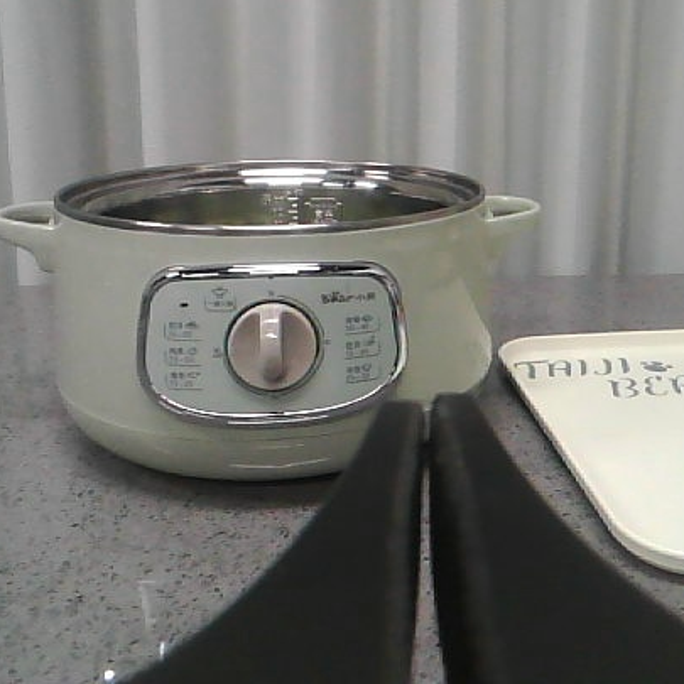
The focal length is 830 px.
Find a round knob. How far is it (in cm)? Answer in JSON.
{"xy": [272, 347], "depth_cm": 35.5}
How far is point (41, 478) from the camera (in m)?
0.424
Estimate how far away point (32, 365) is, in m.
0.576
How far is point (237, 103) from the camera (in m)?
0.797
